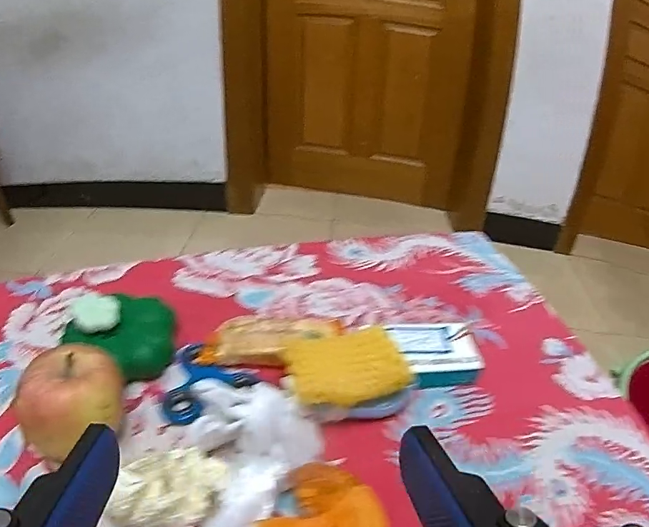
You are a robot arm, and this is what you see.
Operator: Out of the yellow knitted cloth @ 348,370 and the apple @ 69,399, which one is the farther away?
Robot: The yellow knitted cloth
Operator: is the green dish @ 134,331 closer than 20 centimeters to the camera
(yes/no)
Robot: No
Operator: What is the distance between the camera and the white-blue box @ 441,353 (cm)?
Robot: 31.3 centimeters
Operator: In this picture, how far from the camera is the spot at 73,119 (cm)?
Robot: 146.3 centimeters
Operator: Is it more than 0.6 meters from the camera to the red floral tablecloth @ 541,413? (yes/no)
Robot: No
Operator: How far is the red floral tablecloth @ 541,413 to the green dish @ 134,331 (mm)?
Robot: 314 millimeters
